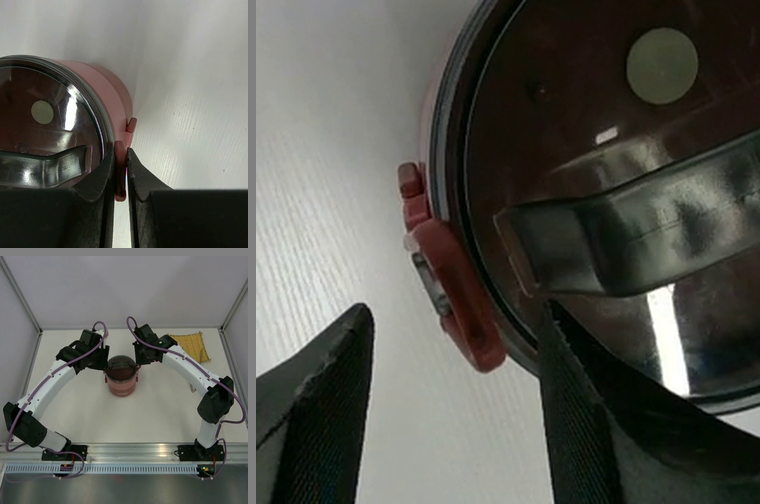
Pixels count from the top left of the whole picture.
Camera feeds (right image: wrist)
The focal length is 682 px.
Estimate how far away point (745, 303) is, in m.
0.19
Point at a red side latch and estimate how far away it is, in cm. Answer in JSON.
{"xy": [454, 279], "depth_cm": 16.6}
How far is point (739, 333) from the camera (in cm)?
19.3
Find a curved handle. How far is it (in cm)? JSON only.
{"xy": [726, 184], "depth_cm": 14.1}
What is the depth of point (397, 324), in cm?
36.1
